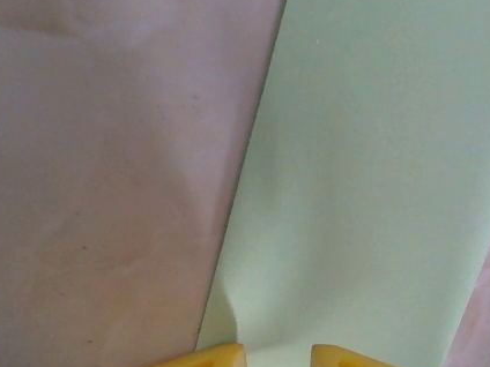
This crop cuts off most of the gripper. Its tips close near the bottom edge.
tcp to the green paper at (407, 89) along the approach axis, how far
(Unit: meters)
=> Roughly 0.027 m ahead of the tips.
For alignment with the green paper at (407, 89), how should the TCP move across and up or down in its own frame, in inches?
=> Shift 1.1 in right and 2.0 in up.
